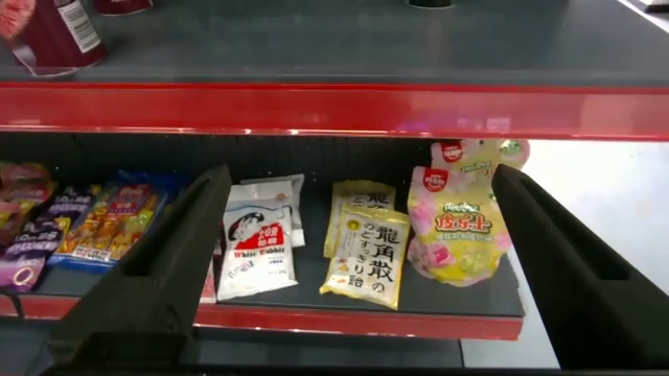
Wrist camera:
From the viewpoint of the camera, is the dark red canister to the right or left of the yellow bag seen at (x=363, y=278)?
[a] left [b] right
[a] left
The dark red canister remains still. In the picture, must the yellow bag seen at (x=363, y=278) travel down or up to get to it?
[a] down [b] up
[b] up
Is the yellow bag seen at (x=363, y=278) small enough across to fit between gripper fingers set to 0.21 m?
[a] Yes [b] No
[a] Yes
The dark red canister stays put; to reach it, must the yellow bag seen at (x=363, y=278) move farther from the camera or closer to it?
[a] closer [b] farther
[a] closer
